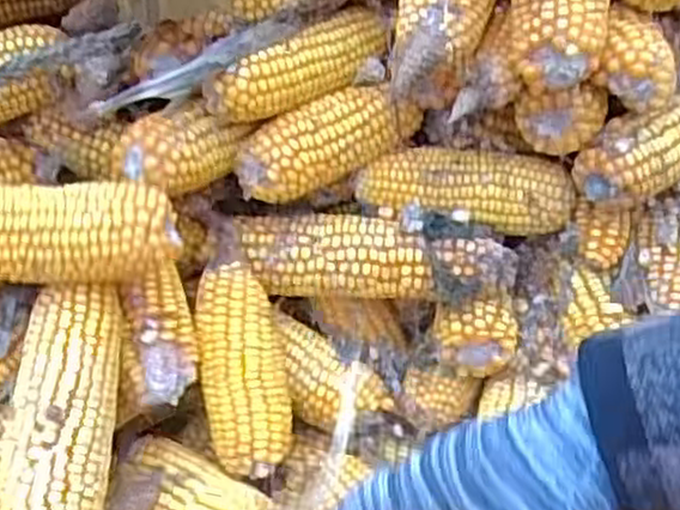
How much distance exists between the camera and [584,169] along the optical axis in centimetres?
52.9

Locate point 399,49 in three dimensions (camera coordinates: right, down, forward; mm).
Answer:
(34, -118, 495)

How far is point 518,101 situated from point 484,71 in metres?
0.029

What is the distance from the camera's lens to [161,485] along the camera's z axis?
0.518 meters

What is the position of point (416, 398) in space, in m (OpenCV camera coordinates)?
(0.050, 0.094, 0.572)

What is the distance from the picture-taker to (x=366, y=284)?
551mm

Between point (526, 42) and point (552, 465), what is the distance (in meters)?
0.255

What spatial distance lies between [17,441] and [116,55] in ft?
0.735

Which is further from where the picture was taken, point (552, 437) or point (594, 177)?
point (594, 177)

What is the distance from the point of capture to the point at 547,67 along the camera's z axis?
18.38 inches

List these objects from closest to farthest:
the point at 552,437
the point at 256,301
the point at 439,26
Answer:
the point at 552,437
the point at 439,26
the point at 256,301

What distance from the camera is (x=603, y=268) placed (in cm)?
55.4

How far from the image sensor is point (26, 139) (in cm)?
55.6

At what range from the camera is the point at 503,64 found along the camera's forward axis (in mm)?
503

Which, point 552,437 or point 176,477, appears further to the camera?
point 176,477

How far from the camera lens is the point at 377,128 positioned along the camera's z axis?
0.541 meters

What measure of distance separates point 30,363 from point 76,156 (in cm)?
15.1

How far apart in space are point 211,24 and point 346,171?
0.396ft

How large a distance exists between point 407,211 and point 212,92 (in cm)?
14.2

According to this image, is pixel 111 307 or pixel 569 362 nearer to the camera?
pixel 111 307

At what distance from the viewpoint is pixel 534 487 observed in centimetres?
30.5

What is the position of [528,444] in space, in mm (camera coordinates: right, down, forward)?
(69, 69, 314)

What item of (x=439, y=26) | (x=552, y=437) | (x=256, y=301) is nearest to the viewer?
(x=552, y=437)
